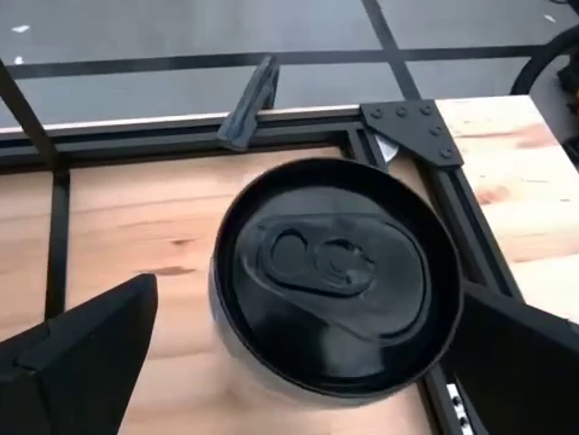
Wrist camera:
Which is nearer to the camera, would you say: the surface at (145,36) or the surface at (120,378)? The surface at (120,378).
Which is nearer to the camera, would you say: the surface at (568,209) or the surface at (300,21)? The surface at (568,209).
Which is nearer to the camera, would you say: the surface at (448,82) or the surface at (81,312)? The surface at (81,312).
what is distance of the surface at (186,46) to the camera
Use m. About 1.53 meters.
